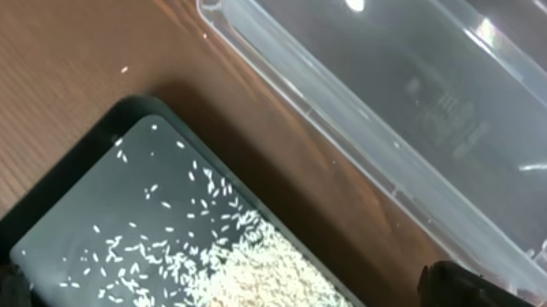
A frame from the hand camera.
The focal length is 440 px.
farther item, point (277, 4) vs point (501, 304) = point (277, 4)
point (411, 300) depth value (mm) = 337
point (225, 86) distance from viewpoint (mm) = 332
camera depth of point (190, 11) (mm) = 332
depth to point (19, 18) (mm) = 323
depth to point (430, 130) (mm) = 341
point (225, 86) → point (411, 300) length (mm) = 206
point (19, 18) → point (430, 130) length (mm) = 327
